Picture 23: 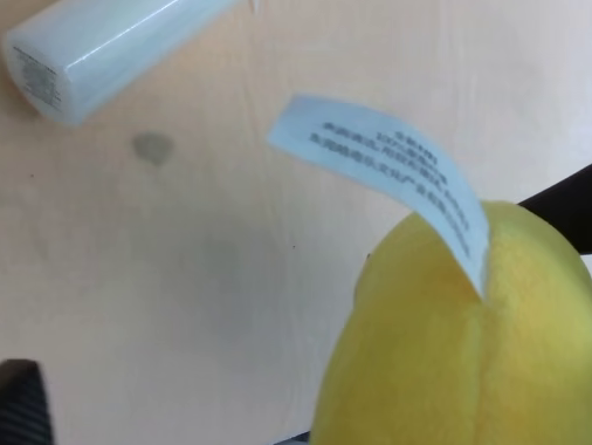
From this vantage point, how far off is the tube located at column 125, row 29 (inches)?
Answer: 13in
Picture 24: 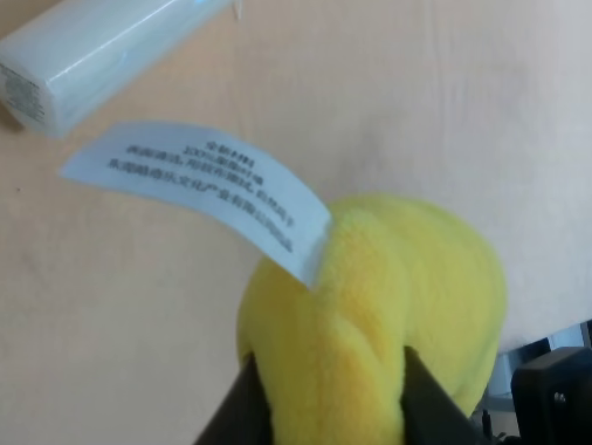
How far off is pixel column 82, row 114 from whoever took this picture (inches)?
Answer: 13in
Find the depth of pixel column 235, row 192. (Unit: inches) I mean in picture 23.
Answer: 17in
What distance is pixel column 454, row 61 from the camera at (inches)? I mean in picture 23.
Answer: 22in
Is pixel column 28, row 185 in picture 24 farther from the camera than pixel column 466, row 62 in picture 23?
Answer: Nope
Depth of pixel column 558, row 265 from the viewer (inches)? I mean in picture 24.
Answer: 26in
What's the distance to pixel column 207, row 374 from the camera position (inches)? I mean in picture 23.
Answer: 16in
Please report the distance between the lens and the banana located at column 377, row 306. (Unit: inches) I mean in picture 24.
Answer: 4in
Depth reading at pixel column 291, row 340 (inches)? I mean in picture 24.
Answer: 4in
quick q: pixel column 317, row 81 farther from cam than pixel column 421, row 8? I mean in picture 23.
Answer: Nope
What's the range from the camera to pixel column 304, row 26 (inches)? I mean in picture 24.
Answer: 19in
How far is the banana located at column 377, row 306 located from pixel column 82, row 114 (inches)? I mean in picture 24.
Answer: 10in
